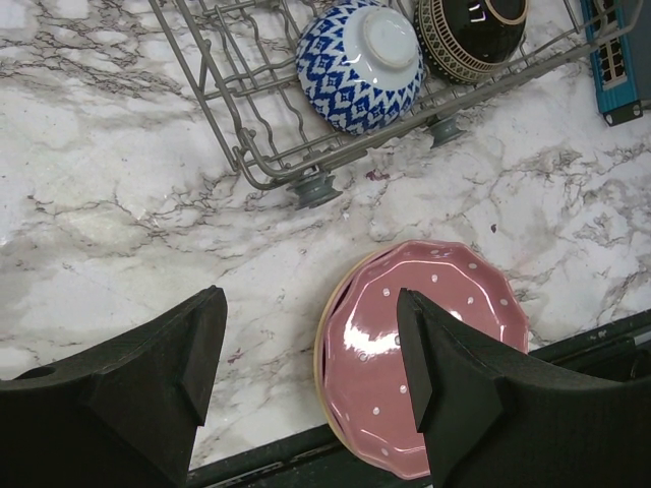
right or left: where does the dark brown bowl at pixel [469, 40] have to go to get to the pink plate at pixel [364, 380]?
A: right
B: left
B

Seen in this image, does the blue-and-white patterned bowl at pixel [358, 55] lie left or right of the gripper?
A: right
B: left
A

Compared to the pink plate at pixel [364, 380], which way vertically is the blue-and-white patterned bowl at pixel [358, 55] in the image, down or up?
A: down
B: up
B

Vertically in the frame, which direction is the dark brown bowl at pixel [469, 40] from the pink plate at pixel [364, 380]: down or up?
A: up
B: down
A

